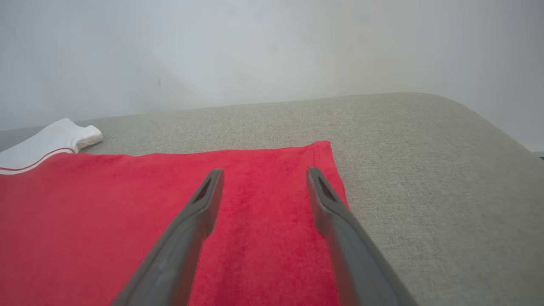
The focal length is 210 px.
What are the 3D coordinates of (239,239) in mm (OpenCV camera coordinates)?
(-19, 56, 133)

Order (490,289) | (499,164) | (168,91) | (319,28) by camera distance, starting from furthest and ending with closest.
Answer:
1. (168,91)
2. (319,28)
3. (499,164)
4. (490,289)

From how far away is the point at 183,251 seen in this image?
66 mm

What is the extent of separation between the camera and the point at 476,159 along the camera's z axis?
183mm

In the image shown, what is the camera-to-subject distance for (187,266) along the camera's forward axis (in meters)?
0.066

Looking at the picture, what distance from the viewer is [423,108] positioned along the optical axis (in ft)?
0.856

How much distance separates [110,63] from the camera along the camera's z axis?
0.429 metres

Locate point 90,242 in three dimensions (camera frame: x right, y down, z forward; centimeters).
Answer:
(-12.0, 6.0, 13.5)

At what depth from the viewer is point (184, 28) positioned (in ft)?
1.278

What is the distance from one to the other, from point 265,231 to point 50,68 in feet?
1.982

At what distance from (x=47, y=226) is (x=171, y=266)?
159 mm

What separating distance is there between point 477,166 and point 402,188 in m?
0.083

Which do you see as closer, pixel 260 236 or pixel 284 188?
pixel 260 236

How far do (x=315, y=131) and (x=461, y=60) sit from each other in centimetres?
44.9

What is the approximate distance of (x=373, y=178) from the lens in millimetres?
172

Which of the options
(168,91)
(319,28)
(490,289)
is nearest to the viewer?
(490,289)

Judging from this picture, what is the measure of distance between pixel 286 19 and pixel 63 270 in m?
0.443

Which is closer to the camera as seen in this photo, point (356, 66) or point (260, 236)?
point (260, 236)

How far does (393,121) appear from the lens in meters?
0.238

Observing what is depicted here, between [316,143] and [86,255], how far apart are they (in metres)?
0.195

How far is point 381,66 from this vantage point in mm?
442

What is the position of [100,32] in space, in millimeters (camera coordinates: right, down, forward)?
(-325, -234, 386)
